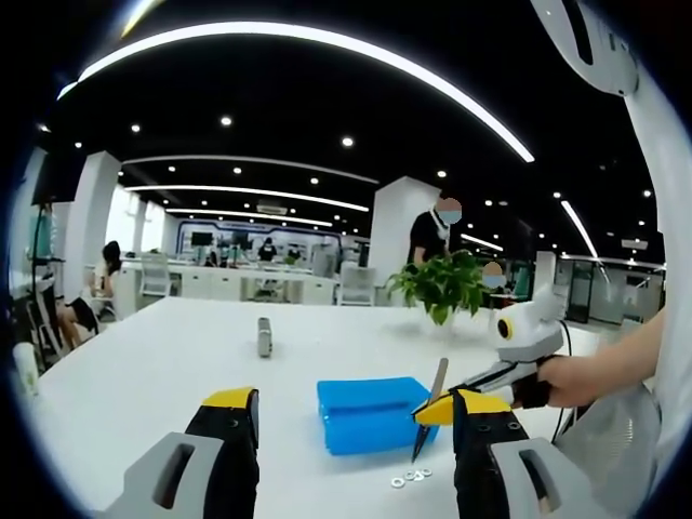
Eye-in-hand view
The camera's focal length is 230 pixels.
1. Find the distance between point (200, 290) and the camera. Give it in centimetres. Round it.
about 218 cm
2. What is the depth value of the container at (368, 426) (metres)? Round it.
about 0.23 m
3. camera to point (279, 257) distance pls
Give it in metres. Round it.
about 4.94 m
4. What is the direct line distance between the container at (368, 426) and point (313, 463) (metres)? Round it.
about 0.08 m
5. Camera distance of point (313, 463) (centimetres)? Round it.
about 20 cm
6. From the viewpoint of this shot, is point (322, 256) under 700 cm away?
yes
